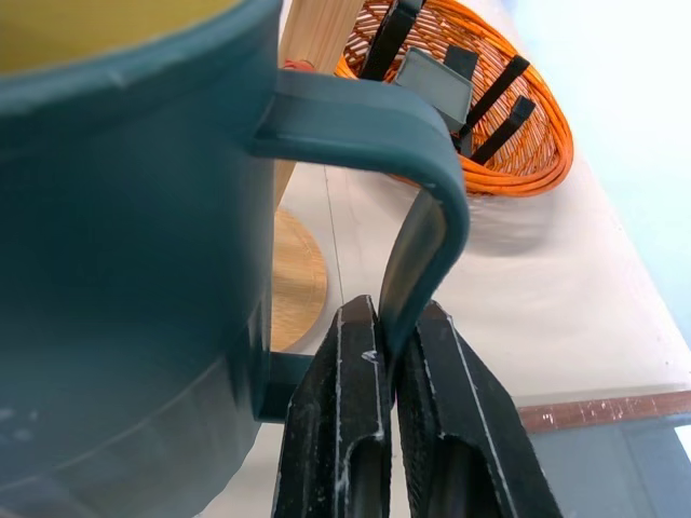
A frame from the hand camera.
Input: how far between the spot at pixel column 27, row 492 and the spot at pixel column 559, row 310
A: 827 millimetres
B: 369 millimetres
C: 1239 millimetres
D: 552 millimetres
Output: B
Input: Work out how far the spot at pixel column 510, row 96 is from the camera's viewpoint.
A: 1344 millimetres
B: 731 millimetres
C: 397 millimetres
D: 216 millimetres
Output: C
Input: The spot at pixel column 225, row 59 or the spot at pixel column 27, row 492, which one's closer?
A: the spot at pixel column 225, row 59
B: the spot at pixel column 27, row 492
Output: A
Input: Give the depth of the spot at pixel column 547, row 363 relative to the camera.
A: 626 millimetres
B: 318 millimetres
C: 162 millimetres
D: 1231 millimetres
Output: B
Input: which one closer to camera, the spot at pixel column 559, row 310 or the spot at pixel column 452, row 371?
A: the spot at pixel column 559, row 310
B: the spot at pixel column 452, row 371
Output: B
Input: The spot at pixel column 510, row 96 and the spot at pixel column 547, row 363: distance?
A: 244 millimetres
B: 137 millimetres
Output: A
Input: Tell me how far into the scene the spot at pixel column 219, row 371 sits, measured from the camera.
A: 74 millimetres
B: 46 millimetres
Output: A
